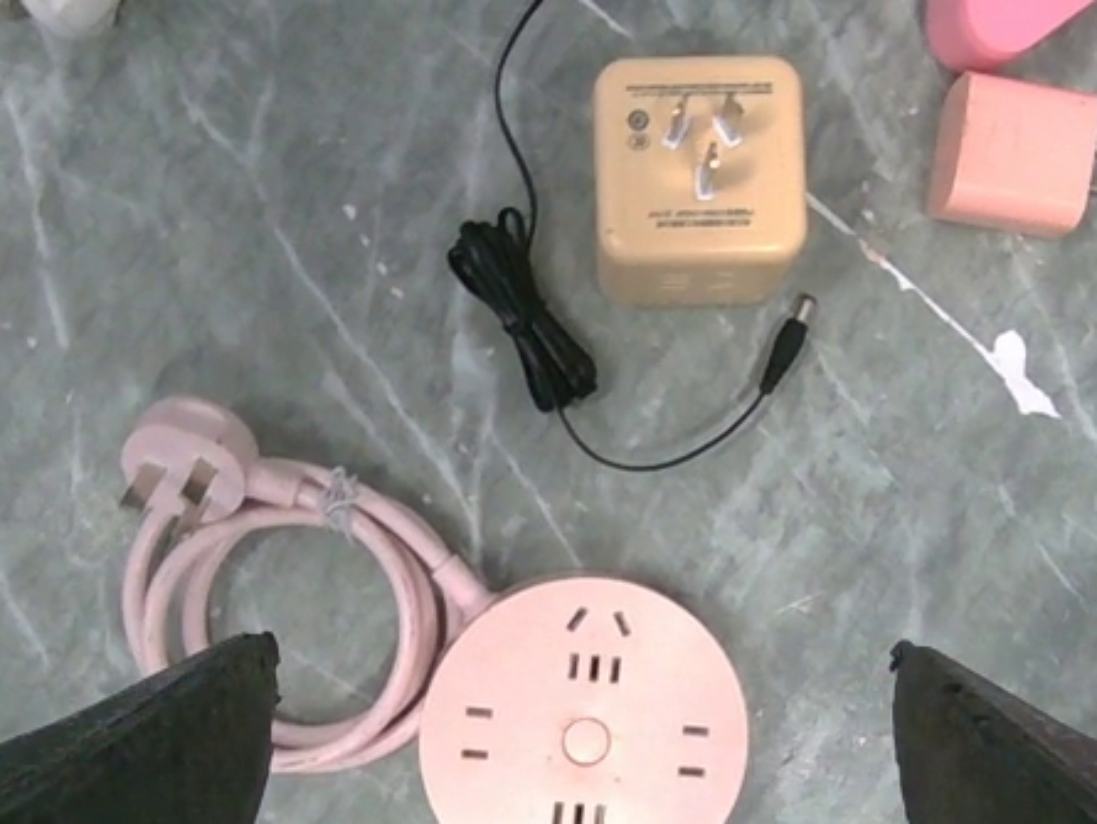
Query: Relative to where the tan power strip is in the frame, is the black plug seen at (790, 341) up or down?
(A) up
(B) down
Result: (B)
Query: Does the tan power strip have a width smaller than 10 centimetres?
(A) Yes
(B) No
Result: (A)
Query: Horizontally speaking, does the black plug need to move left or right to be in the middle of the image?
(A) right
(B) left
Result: (B)
